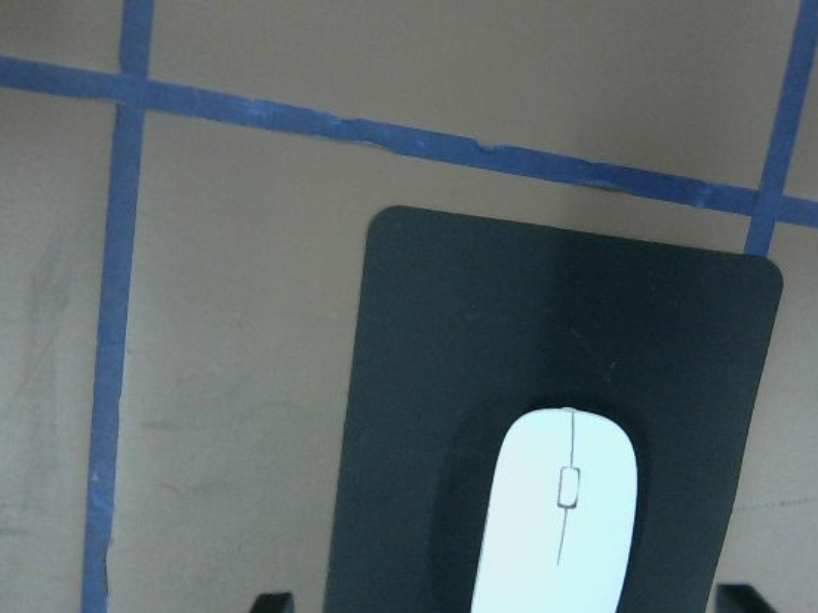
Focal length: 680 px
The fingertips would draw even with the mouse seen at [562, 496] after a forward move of 0.112 metres.
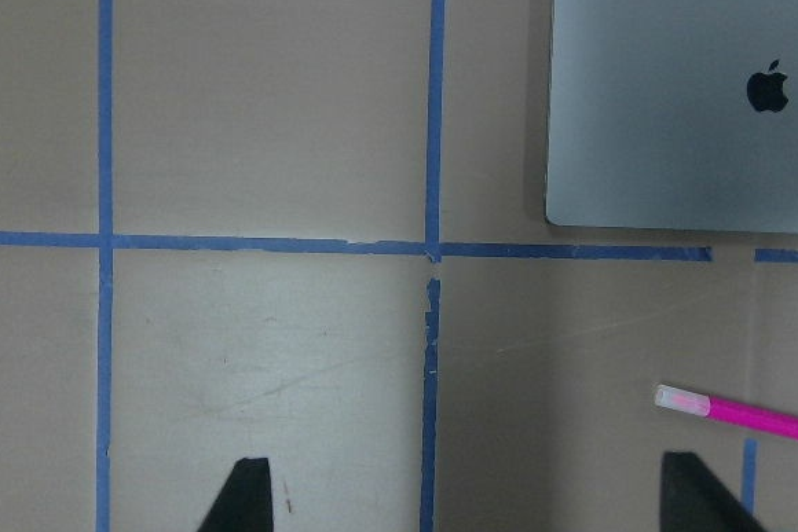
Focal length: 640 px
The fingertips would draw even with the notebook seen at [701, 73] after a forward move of 0.314 metres.
